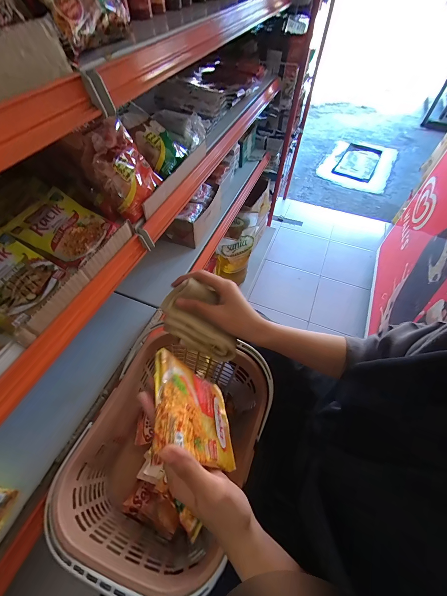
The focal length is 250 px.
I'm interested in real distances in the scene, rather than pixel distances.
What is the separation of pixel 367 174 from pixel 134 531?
2.638m

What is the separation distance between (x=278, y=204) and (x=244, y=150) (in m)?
0.832

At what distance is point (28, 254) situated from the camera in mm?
347

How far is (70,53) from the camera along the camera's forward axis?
0.790ft

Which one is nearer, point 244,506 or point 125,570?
point 244,506

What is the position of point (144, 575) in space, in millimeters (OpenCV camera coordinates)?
(-117, 410, 369)

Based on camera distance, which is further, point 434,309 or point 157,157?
point 434,309

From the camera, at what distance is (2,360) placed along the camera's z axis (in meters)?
0.279

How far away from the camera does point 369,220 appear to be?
64.05 inches

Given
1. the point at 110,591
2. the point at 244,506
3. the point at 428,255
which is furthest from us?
the point at 428,255

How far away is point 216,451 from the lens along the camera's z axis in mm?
262

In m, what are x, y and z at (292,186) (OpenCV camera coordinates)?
(0.582, -0.933, 2.102)

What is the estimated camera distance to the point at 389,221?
1.563 m

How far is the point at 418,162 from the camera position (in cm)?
216.9

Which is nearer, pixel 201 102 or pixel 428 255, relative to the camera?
pixel 201 102

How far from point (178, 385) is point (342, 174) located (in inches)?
96.60

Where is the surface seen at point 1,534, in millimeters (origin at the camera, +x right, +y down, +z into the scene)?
(-342, 365, 386)

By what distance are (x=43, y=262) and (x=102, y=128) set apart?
8.89 inches

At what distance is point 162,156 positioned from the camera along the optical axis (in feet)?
1.510

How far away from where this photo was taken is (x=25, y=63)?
0.206 metres

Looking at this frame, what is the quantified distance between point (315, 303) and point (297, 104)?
36.81 inches

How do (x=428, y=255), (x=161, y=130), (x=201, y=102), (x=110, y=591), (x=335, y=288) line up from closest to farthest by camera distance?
(x=110, y=591) < (x=161, y=130) < (x=201, y=102) < (x=428, y=255) < (x=335, y=288)

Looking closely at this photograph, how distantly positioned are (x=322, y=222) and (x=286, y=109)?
84.6cm
